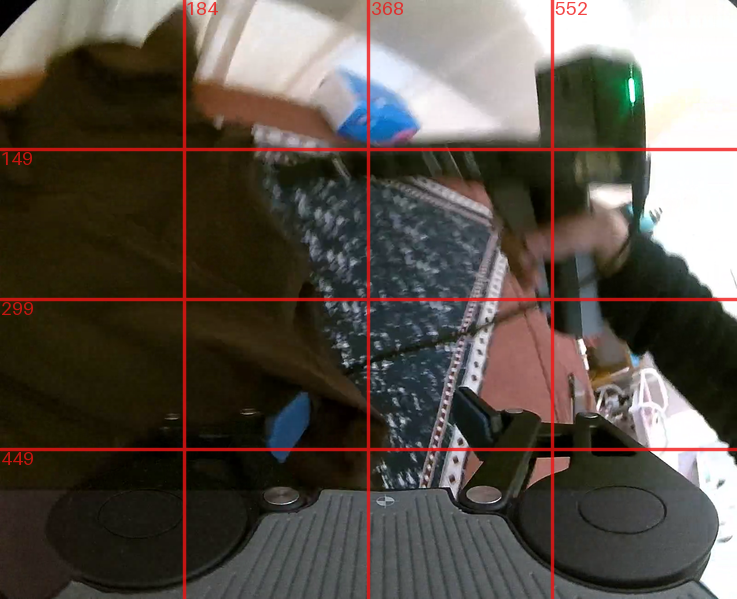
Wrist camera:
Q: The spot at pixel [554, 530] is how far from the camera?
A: 4.7 centimetres
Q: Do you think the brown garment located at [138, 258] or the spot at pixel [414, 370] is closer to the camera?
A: the brown garment located at [138, 258]
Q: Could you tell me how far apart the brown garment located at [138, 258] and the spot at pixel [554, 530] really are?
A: 24.2 centimetres
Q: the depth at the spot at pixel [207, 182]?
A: 23.1 centimetres
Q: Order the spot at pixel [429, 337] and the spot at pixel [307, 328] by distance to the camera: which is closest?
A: the spot at pixel [307, 328]
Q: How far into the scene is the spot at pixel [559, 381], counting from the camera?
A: 54.4 centimetres
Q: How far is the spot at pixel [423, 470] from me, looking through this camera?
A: 27.6 centimetres
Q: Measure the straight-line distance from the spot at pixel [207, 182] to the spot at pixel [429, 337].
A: 25.6 centimetres
